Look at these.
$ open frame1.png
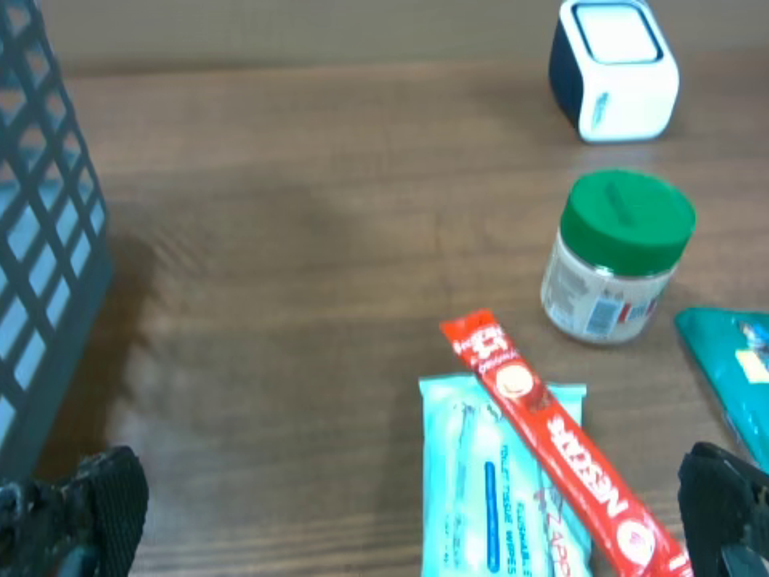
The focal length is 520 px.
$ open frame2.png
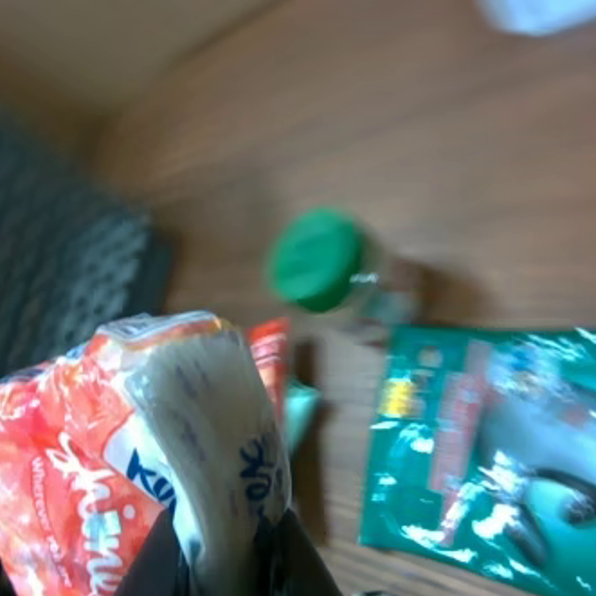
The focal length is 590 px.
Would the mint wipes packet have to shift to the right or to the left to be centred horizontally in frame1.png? left
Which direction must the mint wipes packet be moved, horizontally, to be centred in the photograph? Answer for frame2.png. left
